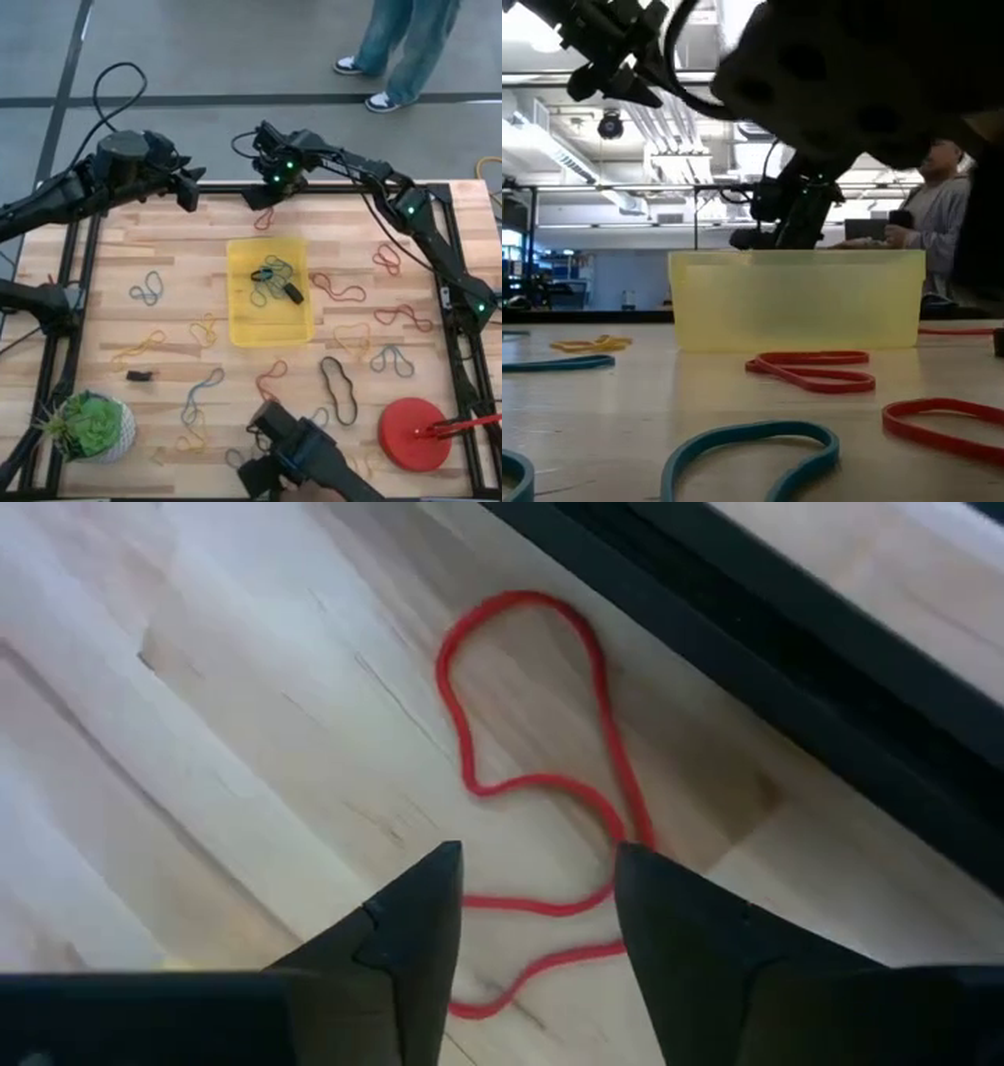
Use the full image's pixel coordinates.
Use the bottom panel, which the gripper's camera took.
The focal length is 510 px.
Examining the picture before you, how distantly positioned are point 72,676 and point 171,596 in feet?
0.197

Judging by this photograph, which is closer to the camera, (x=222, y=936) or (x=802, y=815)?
(x=802, y=815)

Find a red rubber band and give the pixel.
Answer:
(533, 780)

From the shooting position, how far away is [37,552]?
0.555 ft

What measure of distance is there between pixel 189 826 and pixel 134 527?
0.300ft

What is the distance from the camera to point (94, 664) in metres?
0.169

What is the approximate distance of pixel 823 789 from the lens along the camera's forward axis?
9.4 centimetres

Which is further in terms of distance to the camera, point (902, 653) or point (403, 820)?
point (403, 820)

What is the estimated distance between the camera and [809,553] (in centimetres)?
8.6

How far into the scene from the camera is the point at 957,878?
0.089 meters

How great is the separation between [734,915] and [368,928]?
51mm

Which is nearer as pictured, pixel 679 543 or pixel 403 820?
pixel 679 543

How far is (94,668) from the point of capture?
0.557 ft

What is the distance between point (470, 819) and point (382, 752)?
0.095 feet

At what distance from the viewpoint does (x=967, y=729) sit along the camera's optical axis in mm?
71

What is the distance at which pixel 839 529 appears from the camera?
8.3 cm

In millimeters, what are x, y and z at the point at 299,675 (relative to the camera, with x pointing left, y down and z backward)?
(53, -29, -136)

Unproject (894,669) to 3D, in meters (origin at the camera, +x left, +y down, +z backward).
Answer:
(-0.057, -0.016, -0.073)
